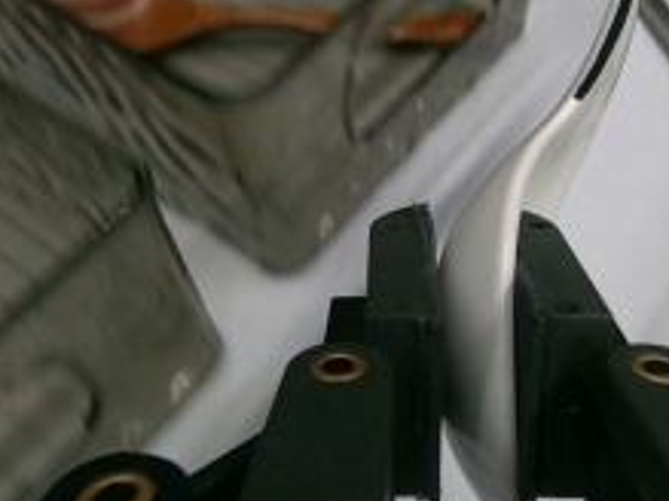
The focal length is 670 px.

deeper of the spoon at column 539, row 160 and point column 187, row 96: Point column 187, row 96.
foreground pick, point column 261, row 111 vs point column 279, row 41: Point column 261, row 111.
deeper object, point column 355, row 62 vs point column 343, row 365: Point column 355, row 62.
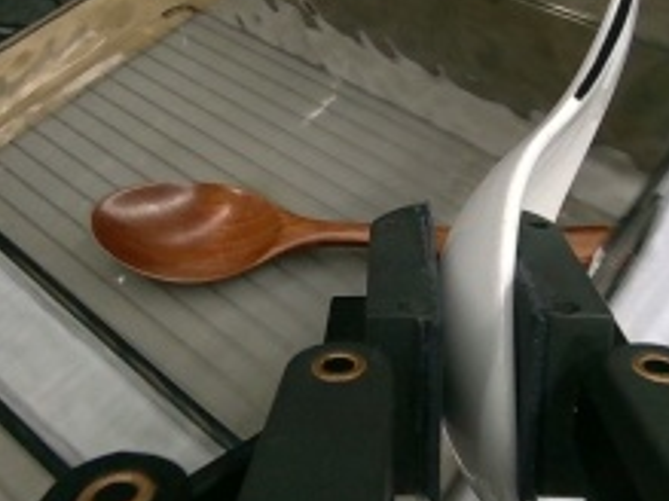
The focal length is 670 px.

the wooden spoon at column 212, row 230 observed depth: 234 millimeters.
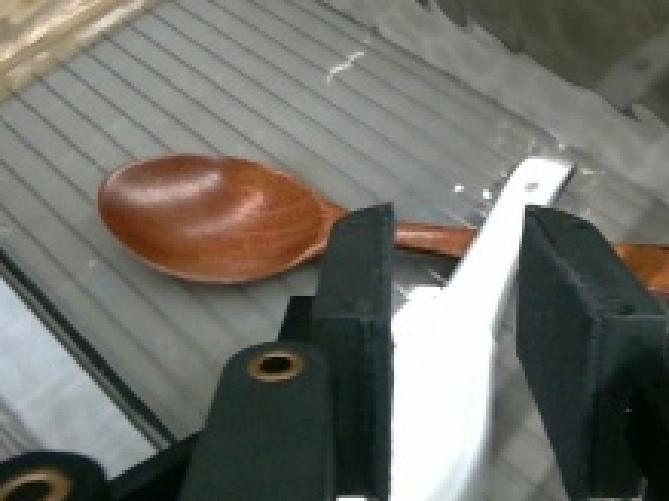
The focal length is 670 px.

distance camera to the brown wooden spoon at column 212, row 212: 197 millimeters.
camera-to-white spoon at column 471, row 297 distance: 144 millimeters.
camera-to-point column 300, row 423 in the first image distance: 64 millimeters.
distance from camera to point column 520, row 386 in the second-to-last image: 82 millimeters.
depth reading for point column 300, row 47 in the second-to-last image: 298 millimeters.
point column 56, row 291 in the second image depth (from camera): 156 millimeters.
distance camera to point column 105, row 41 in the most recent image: 268 millimeters.
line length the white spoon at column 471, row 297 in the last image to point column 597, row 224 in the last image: 82 millimeters.
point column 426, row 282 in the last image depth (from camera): 197 millimeters.
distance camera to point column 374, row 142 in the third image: 230 millimeters.
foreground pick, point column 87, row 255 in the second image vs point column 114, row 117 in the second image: Point column 87, row 255 in the second image.
